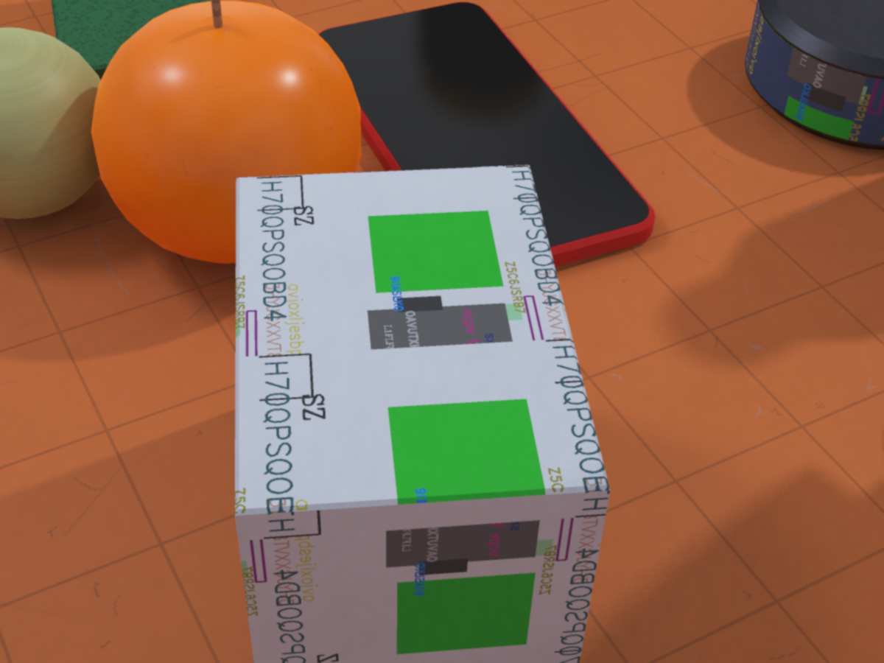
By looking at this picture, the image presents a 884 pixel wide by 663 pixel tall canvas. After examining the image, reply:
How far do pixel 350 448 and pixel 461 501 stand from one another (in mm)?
24

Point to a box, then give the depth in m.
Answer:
(409, 423), 0.261 m

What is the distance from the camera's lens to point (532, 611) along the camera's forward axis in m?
0.277

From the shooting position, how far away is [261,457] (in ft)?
0.832

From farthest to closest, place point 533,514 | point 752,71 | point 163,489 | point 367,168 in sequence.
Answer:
point 752,71 > point 367,168 > point 163,489 > point 533,514

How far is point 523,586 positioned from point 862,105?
0.805ft

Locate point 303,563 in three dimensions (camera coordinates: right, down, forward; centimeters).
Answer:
(-2.6, 4.4, 25.7)

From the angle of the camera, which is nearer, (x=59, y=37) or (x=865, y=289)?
(x=865, y=289)

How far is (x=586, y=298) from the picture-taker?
0.401 m

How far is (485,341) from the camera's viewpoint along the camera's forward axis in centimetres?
27.7

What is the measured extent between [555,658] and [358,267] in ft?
0.309

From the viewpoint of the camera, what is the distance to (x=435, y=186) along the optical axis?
31.4cm

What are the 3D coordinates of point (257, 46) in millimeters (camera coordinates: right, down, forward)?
(-50, -77, 366)

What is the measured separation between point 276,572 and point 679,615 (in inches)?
4.38

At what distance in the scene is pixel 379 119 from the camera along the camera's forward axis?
449 mm

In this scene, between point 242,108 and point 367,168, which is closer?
point 242,108

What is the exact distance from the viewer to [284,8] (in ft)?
1.681

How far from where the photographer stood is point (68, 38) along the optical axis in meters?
0.448
